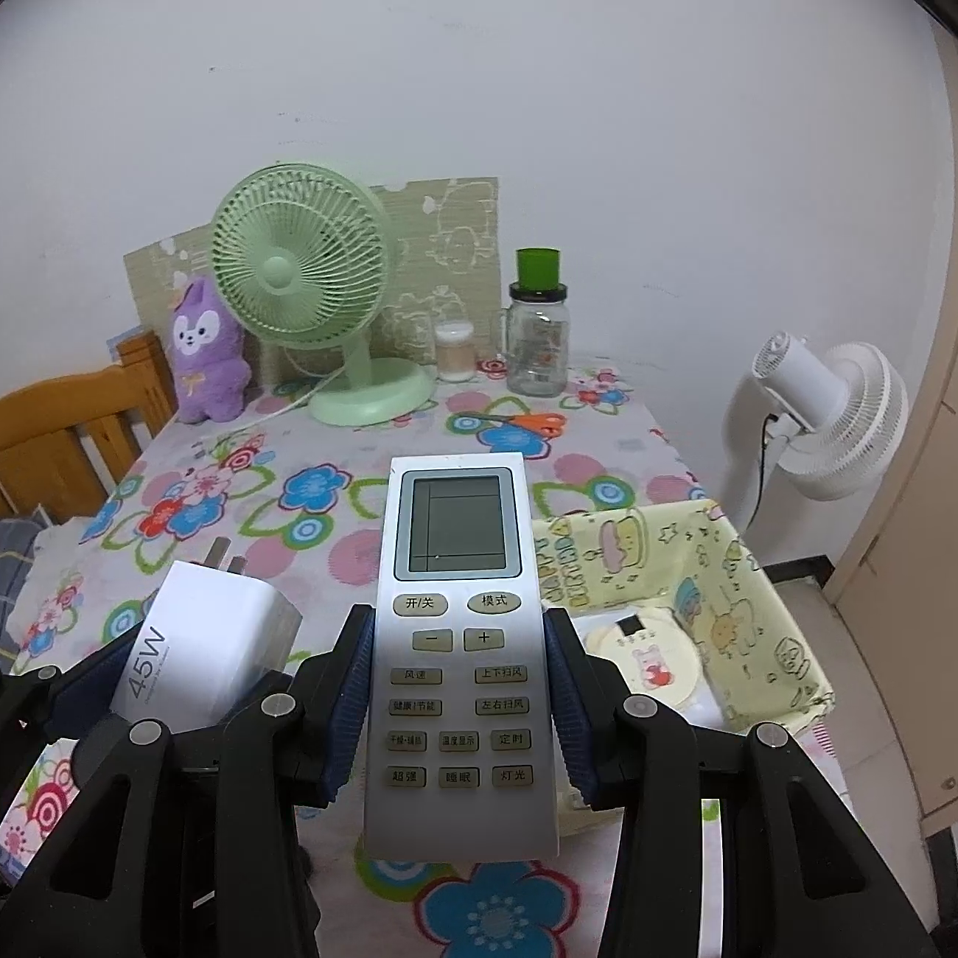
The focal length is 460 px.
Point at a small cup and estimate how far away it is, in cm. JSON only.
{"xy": [455, 350], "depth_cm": 58.6}
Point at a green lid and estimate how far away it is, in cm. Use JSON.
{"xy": [538, 269], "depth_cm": 46.5}
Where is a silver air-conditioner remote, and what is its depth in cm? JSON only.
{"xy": [455, 649], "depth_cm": 10.6}
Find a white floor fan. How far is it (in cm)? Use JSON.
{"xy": [824, 412], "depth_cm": 51.8}
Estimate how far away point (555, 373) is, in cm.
54.1
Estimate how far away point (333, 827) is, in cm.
20.5
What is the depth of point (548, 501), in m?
0.41
